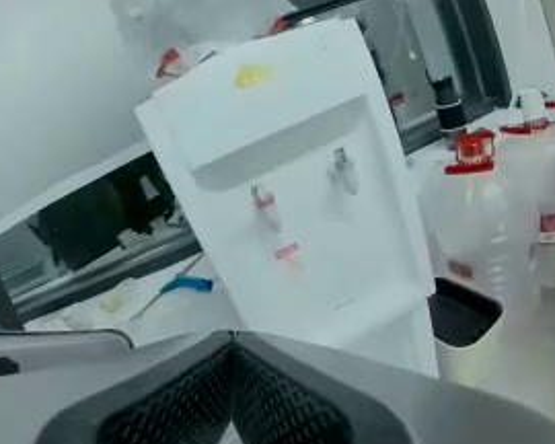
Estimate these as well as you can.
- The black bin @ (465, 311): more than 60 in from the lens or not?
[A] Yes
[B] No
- [B]
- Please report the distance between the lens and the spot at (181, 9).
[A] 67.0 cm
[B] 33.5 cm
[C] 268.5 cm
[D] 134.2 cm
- [B]
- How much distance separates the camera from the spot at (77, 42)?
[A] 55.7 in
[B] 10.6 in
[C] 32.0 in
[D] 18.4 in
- [C]
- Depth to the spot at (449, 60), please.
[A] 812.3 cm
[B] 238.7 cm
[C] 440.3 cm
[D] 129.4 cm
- [D]
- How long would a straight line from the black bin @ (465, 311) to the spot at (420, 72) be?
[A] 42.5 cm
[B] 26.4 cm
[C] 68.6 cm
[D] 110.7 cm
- [D]
